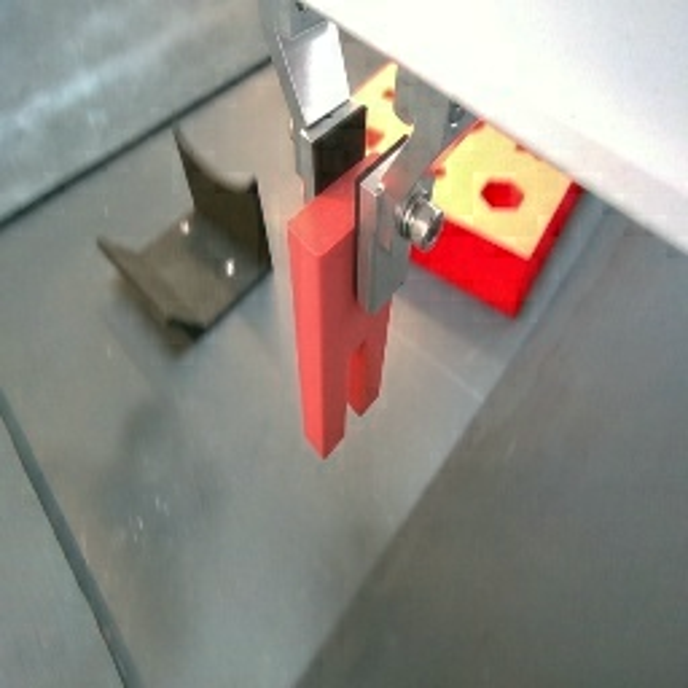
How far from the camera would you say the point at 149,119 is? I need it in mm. approx. 549 mm
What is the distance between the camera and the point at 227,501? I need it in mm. approx. 282 mm
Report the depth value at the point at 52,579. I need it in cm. approx. 24.5 cm
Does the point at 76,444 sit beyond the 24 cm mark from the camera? yes
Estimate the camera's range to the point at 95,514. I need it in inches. approx. 11.2 in
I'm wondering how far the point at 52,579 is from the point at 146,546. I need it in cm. approx. 5.1 cm
